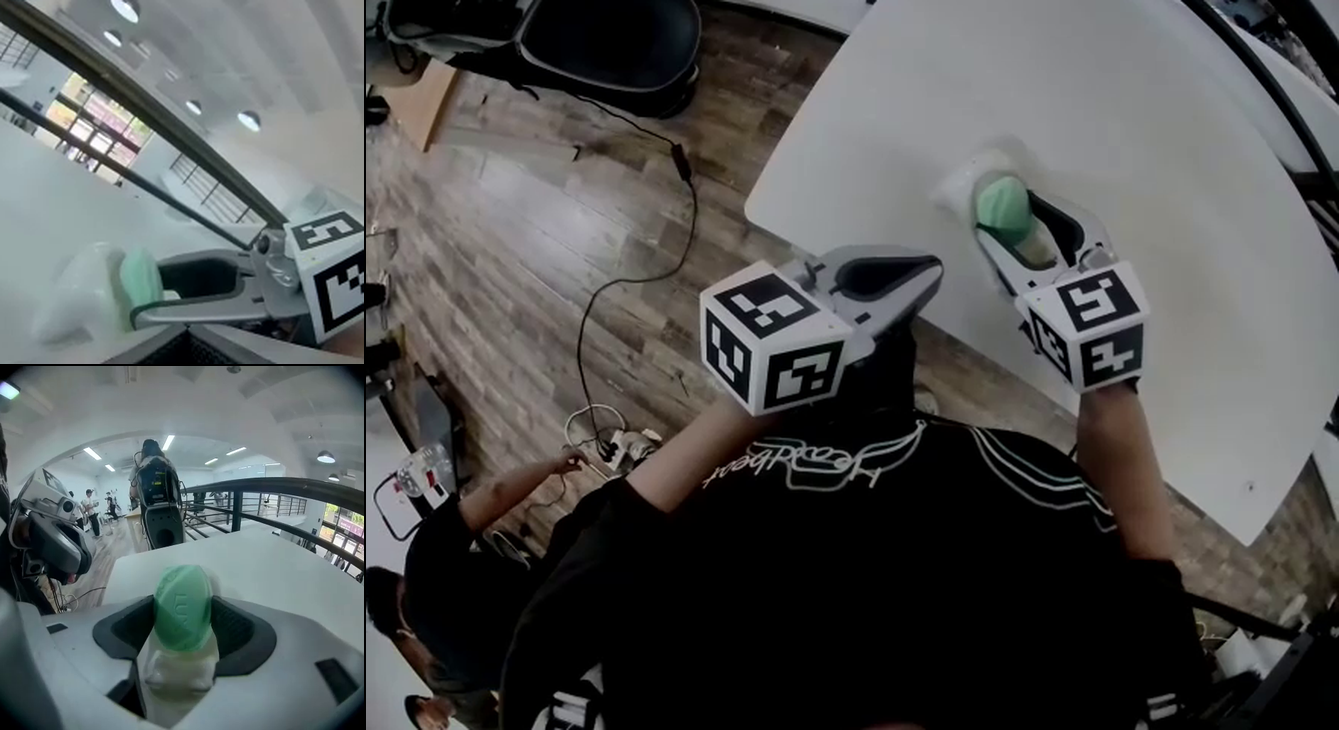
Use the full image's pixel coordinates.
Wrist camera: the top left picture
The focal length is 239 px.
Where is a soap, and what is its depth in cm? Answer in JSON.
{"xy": [141, 287], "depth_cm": 18.0}
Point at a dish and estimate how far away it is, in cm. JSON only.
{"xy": [75, 290], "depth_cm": 17.0}
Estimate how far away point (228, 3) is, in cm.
348.5
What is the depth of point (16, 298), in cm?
18.0
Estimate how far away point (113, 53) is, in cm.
572.5
